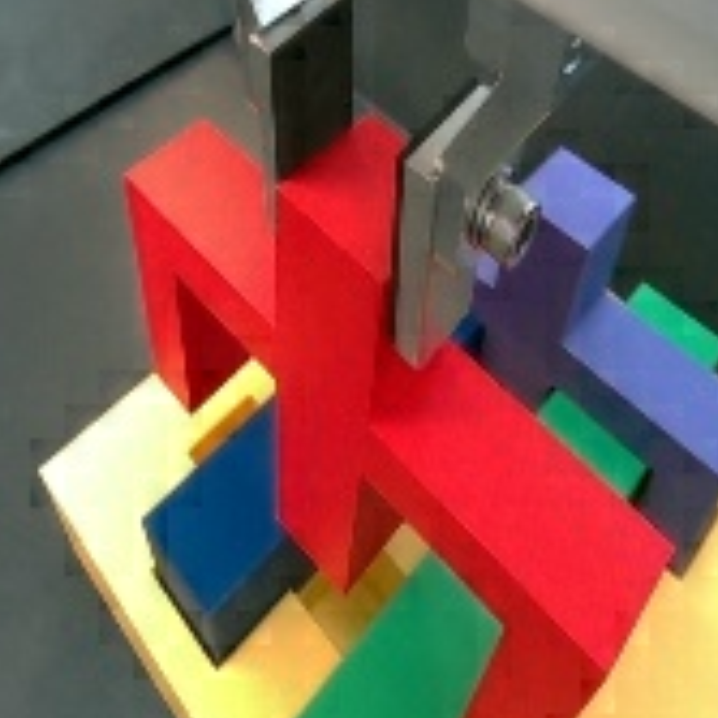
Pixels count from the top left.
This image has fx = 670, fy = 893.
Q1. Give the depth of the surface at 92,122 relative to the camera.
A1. Maybe 18.3 in.

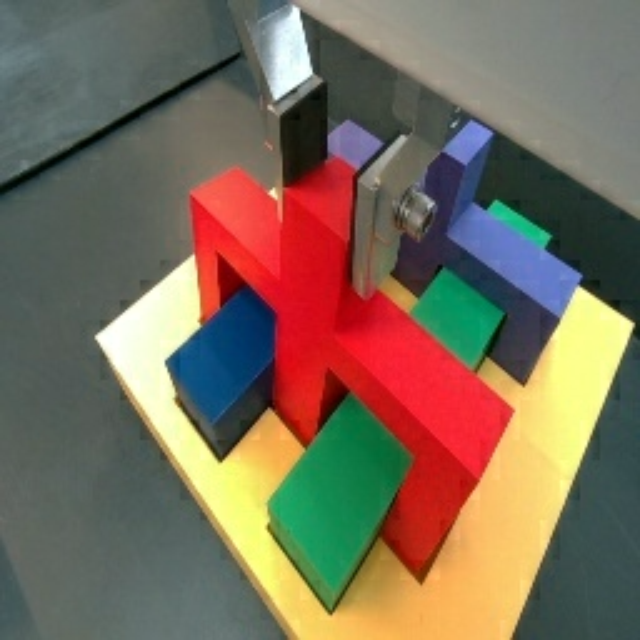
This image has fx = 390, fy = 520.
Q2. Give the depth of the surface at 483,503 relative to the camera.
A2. Maybe 7.3 in.

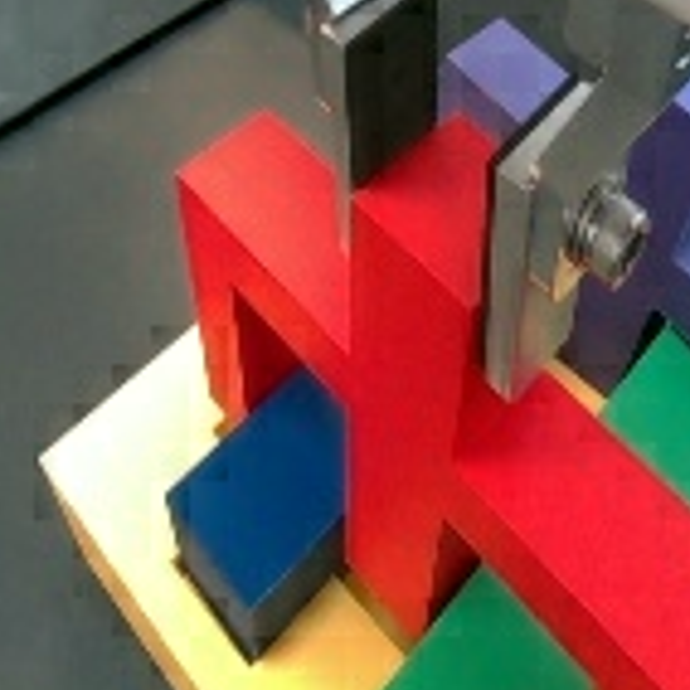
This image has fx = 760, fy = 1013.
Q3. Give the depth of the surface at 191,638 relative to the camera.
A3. Maybe 8.9 in.

